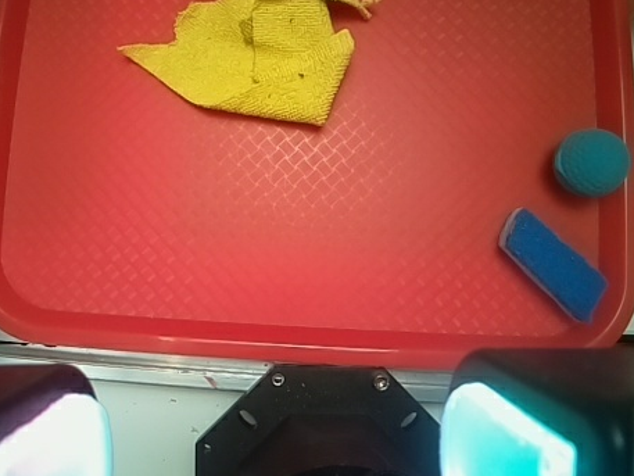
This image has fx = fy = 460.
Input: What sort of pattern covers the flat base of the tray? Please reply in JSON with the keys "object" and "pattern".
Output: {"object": "tray", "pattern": "crisscross basket-weave texture"}
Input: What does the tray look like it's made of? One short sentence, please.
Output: The tray seems to be made of plastic.
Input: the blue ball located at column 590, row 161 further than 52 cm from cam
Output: No.
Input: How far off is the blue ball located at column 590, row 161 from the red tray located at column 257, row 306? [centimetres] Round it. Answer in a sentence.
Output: The segment joining the red tray located at column 257, row 306 and the blue ball located at column 590, row 161 has a length of 21 cm.
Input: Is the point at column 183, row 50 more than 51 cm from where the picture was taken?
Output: No.
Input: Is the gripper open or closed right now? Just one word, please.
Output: Open
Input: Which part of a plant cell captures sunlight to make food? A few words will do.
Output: The chloroplast
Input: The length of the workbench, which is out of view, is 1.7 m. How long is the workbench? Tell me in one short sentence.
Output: The workbench is 1.7 m long.
